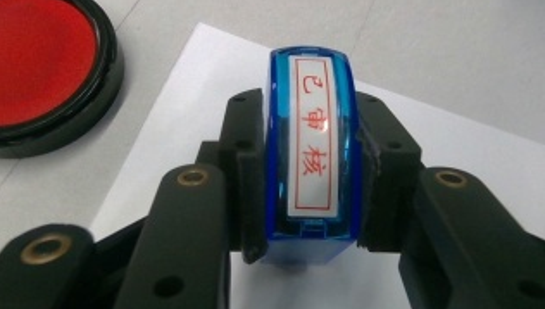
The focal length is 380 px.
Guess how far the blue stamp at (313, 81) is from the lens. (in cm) Roughly 10 centimeters.
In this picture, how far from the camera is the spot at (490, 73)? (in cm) Roughly 16 centimeters.
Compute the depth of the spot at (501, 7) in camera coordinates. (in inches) Depth: 7 inches.
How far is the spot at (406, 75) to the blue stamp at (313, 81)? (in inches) The distance is about 3 inches.
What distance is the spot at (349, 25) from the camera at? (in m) Approximately 0.16 meters.
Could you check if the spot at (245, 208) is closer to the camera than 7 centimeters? No.
